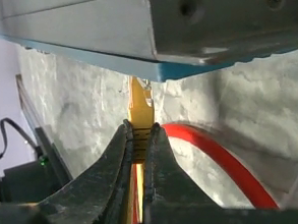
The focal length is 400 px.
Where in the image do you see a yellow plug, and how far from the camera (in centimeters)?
(141, 121), 14.1 centimeters

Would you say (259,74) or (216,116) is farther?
(216,116)

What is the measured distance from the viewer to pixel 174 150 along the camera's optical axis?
0.194 m

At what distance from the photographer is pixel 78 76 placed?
331 millimetres

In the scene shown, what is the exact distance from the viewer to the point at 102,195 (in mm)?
85

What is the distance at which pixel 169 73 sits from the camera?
88mm

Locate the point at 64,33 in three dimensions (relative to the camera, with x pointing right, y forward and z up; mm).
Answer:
(-33, 154, 31)

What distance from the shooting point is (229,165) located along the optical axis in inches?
5.46

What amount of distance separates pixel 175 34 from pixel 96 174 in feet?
0.128

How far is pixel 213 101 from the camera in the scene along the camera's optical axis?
15.1 centimetres

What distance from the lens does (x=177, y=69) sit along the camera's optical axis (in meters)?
0.088

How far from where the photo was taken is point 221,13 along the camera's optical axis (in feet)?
0.291

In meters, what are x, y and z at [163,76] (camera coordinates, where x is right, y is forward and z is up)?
(0.003, 0.088, 0.008)

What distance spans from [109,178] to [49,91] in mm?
407

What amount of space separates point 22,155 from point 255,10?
0.813 metres

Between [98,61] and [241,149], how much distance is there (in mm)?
59

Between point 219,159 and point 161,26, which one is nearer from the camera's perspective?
point 161,26

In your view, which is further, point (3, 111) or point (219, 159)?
point (3, 111)
